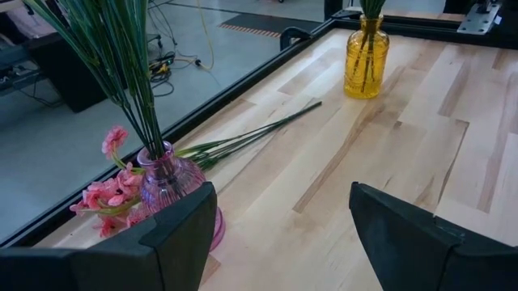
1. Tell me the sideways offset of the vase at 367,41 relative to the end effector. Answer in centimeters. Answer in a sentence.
The lateral shift required before the jaws line up with the vase at 367,41 is 16cm right.
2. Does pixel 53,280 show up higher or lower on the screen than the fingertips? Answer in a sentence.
Pixel 53,280 is lower in the image.
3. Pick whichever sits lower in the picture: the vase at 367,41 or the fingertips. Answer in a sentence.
The fingertips are lower in the picture.
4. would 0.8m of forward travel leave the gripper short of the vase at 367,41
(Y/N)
N
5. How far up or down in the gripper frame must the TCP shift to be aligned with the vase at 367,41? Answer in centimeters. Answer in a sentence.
In gripper coordinates, the vertical correction needed to align with the vase at 367,41 is 7cm up.
